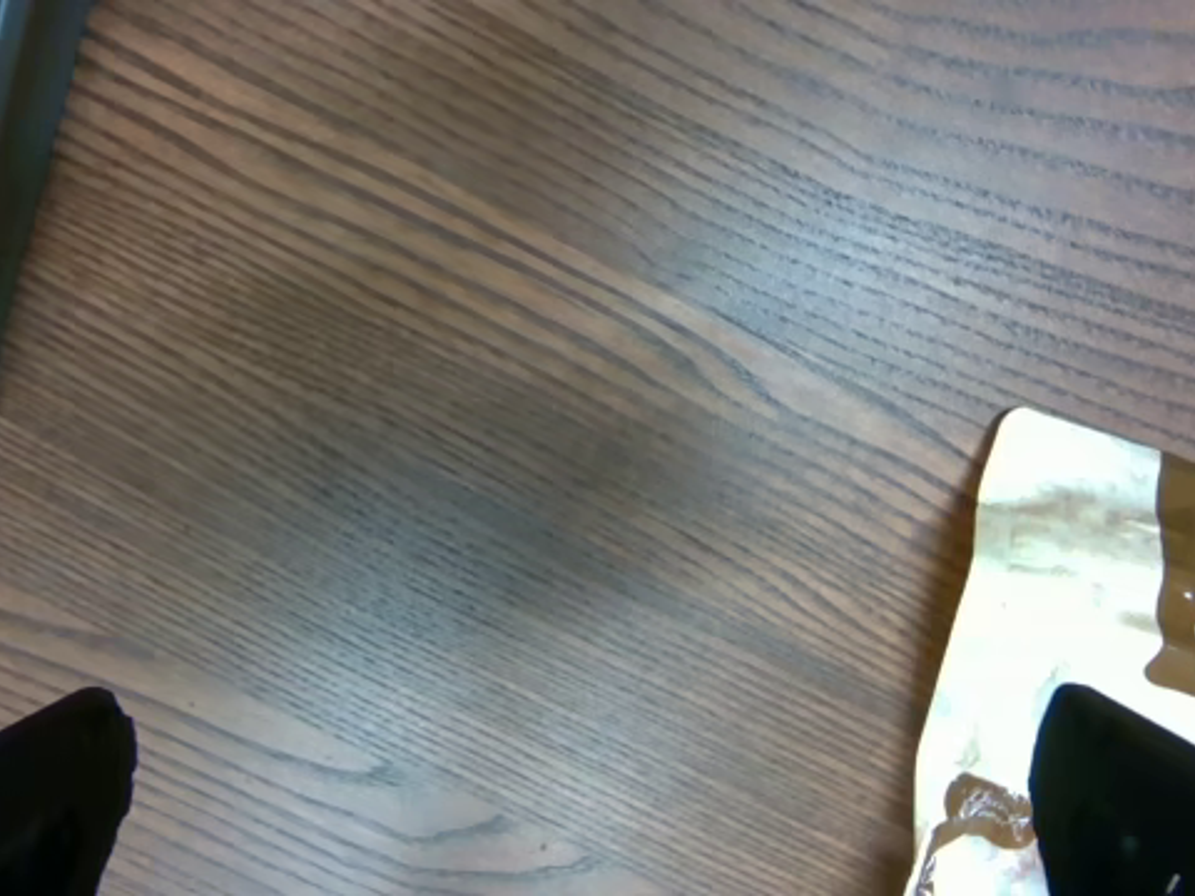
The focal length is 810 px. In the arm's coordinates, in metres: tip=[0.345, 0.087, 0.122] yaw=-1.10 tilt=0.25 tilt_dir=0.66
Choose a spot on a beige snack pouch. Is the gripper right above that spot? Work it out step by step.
Beige snack pouch: at (1158, 576)
Where the gripper would land: (576, 474)
Error right in the image ≈ 0.161 m
Error up in the image ≈ -0.026 m
Image right, in the arm's axes = (cos(yaw), sin(yaw)) = (cos(-1.10), sin(-1.10)) = (0.454, -0.891)
Image up, in the arm's axes = (-sin(yaw), cos(yaw)) = (0.891, 0.454)
Move = error right × image right + error up × image up = 0.161 × (0.454, -0.891) + (-0.026) × (0.891, 0.454) = (0.050, -0.155) m
Target = tip + move = (0.345, 0.087) + (0.050, -0.155) = (0.395, -0.068) m
Distance to move = √(0.050² + (-0.155)²) = 0.163 m
Lined up (within 0.02 m)? 0.163 ≥ 0.02, so no
